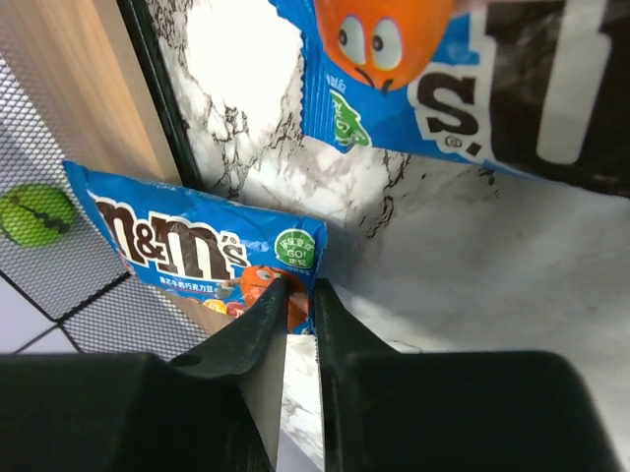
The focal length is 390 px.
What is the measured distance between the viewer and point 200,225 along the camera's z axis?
0.145m

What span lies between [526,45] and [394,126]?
0.98 inches

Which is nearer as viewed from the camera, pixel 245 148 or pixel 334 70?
pixel 334 70

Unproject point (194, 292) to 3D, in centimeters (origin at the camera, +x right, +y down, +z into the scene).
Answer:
(-5.3, 2.3, 16.6)

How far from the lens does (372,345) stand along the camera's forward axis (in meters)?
0.083

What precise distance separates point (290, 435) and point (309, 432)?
0.320ft

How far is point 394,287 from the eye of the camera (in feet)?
0.425

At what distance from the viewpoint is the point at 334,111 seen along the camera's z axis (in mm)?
79

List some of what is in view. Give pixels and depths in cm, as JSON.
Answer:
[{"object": "blue packet", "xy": [187, 241], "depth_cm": 15.1}]

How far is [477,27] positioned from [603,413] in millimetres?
106

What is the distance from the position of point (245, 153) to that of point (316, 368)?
150mm

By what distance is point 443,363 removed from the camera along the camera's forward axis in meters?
0.033

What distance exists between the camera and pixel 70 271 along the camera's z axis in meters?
0.511

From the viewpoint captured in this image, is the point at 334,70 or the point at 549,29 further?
the point at 334,70

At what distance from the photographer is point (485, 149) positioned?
0.191ft

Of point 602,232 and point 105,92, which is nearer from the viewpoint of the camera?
point 602,232

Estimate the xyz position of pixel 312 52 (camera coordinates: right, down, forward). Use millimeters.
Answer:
(-1, -37, 77)

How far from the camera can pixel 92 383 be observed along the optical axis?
0.106ft
